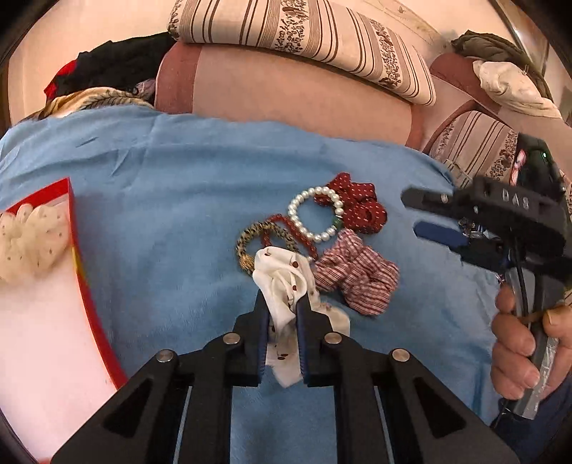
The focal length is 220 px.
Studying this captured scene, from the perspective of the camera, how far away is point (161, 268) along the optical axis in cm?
16.3

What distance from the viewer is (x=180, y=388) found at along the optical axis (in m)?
0.058

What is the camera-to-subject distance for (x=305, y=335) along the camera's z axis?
8.3cm

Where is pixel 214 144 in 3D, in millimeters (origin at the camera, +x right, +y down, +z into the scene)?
(-101, -137, 284)

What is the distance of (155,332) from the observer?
0.427 feet

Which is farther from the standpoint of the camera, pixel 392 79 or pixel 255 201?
pixel 392 79

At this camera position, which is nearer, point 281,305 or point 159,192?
point 281,305

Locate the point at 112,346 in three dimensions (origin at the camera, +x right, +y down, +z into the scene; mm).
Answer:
(-127, 79, 110)

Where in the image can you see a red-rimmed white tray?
[82,278]

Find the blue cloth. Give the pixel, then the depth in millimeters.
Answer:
(179, 200), 213 millimeters

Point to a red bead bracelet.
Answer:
[297, 232]

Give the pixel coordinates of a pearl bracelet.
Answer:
(315,214)

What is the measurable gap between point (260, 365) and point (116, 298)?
142 mm

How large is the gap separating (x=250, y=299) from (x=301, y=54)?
1.620ft

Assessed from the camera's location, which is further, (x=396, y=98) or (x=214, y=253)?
(x=396, y=98)

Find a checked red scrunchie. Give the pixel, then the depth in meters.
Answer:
(358, 275), 0.186 meters

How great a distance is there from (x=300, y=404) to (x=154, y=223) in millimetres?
203

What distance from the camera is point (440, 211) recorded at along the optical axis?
0.130m

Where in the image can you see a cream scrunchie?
(29, 236)

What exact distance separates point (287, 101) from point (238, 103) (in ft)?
0.375

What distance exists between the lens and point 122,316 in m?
0.128

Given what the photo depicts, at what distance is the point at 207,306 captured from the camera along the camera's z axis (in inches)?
6.16

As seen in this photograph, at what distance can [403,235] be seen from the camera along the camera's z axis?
29.0 cm
